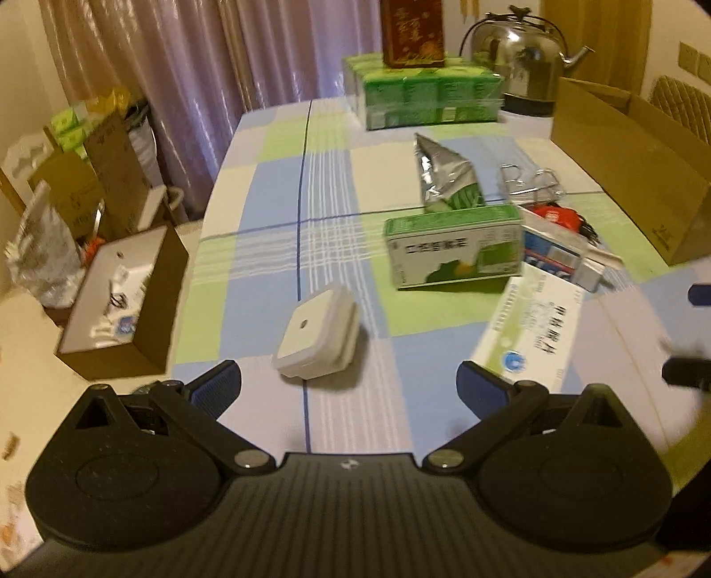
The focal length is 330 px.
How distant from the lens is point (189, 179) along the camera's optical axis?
5.018 feet

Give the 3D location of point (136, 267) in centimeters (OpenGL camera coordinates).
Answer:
(-56.3, 3.9, -75.2)

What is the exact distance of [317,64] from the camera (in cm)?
129.4

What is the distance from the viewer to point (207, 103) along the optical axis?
4.112 ft

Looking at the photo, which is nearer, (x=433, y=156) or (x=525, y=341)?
(x=525, y=341)

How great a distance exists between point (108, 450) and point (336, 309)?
181 mm

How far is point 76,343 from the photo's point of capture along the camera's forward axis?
0.534 metres

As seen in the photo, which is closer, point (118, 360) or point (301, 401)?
point (301, 401)

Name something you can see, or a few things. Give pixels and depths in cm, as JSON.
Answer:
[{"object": "green box", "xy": [453, 247], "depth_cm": 25.8}, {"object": "flat white box", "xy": [533, 331], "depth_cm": 22.5}, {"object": "bench", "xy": [276, 187], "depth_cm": 43.9}, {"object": "foil pouch", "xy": [444, 174], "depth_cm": 35.7}, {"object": "small white plug block", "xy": [318, 337], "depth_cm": 21.1}, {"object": "kettle", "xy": [525, 58], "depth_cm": 49.9}]

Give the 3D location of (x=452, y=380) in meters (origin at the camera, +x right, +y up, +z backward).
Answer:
(0.078, -0.074, -0.237)

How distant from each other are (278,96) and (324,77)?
0.765 ft

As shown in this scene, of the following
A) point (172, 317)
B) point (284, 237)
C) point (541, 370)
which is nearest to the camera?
point (541, 370)

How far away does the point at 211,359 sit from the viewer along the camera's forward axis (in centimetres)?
26.9

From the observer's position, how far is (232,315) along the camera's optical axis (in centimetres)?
30.1

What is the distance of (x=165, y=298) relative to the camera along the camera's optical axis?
2.016ft

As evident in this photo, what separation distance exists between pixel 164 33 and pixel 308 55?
67.6cm

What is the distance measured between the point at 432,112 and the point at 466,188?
27.2 centimetres

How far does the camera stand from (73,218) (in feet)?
2.520
